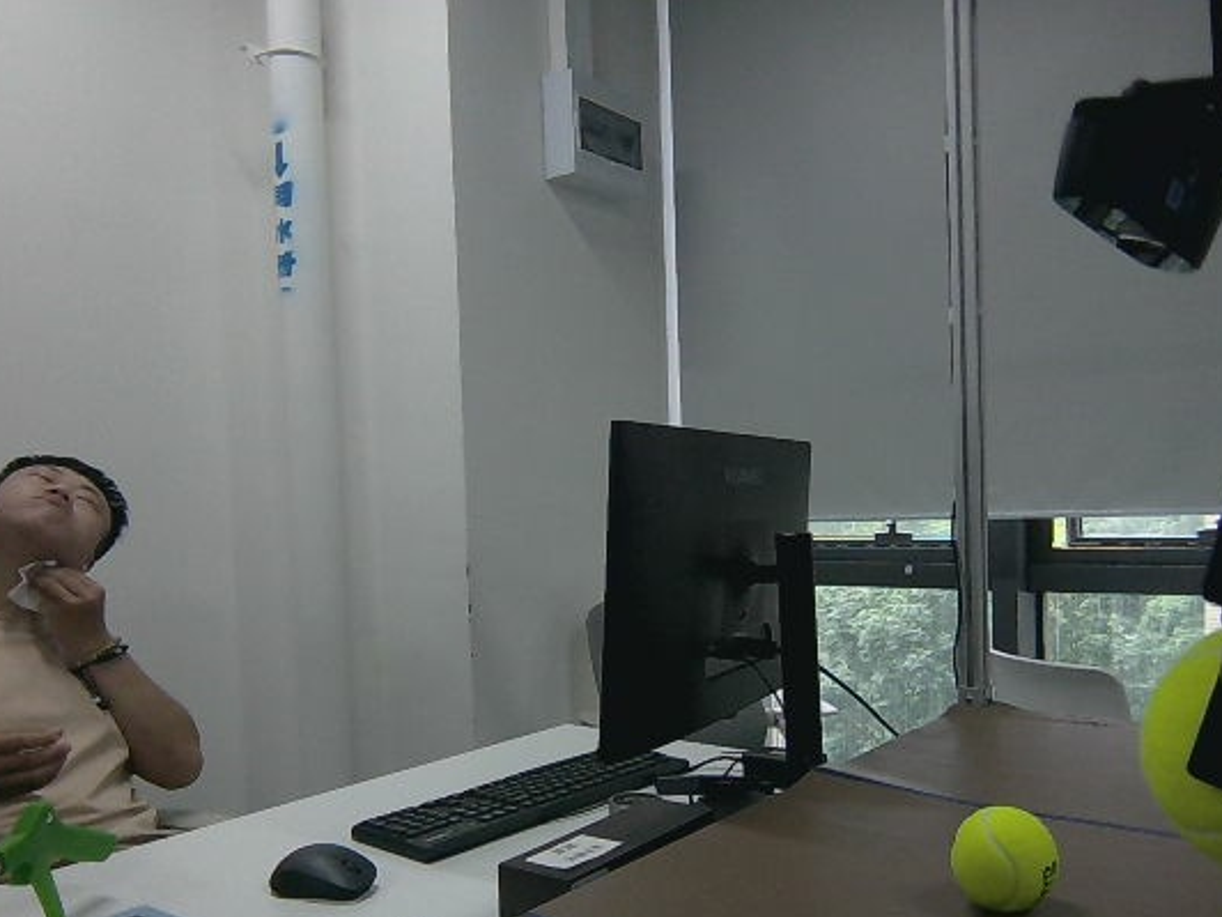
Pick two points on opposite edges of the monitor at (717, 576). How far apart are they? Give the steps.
Actual span ≈ 31.2 cm
Edges: (711, 722), (723, 433)
Span in pixels = sqrt((723 - 711)^2 + (722 - 433)^2) = 289 px
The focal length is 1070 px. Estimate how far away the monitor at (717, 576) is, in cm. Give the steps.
Depth = focal length * actual span / span in pixels = 1070 * 31.2 / 289 = 115.5 cm
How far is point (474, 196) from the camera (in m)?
2.344
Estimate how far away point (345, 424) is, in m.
2.488
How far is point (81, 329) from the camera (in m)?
2.303
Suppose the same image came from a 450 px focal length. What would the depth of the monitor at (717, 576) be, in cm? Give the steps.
Depth = focal length * actual span / span in pixels = 450 * 31.2 / 289 = 48.6 cm
